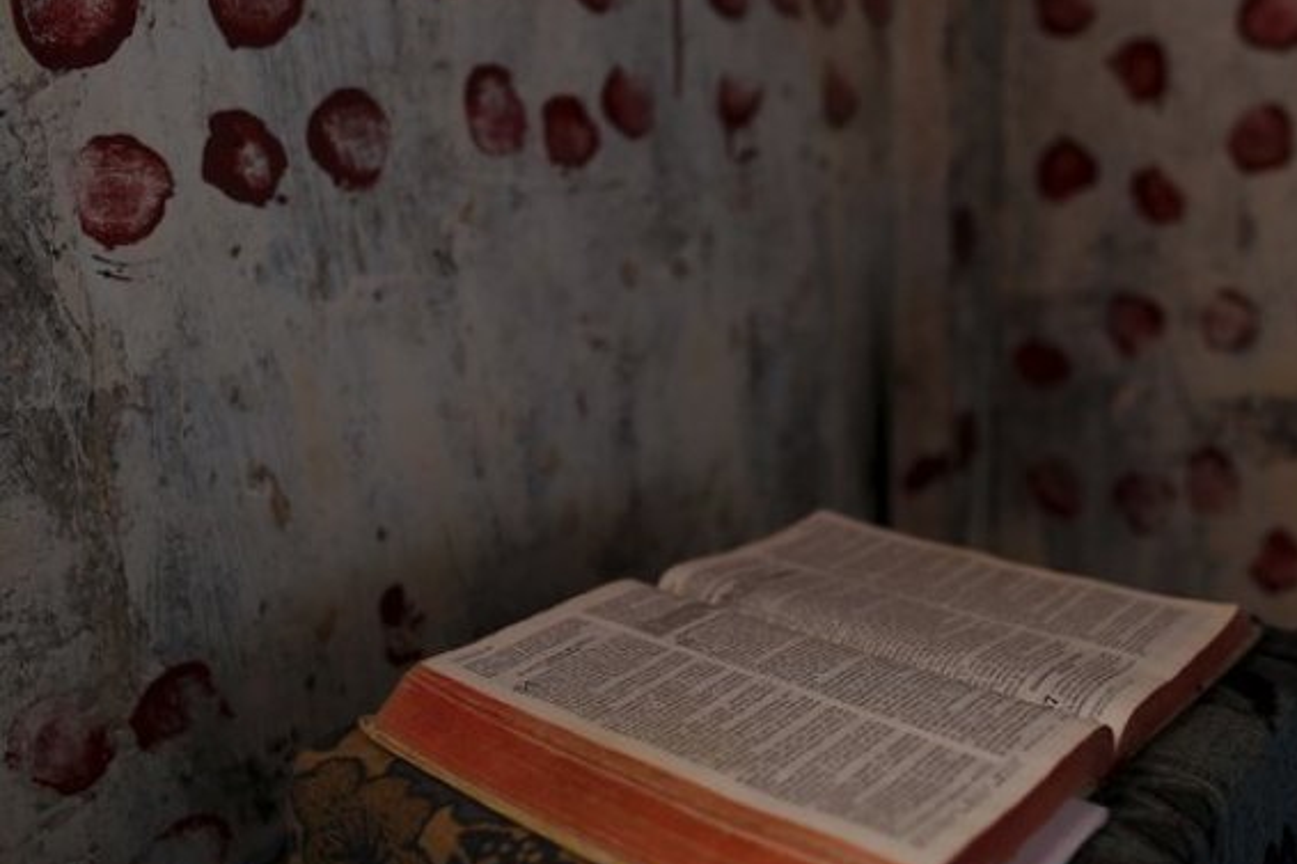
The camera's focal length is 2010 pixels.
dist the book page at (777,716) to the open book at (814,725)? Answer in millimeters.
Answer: 12
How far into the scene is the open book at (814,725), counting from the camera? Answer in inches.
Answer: 23.6
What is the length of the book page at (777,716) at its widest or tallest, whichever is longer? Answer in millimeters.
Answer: 202
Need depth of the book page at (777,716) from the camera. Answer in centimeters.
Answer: 60.4
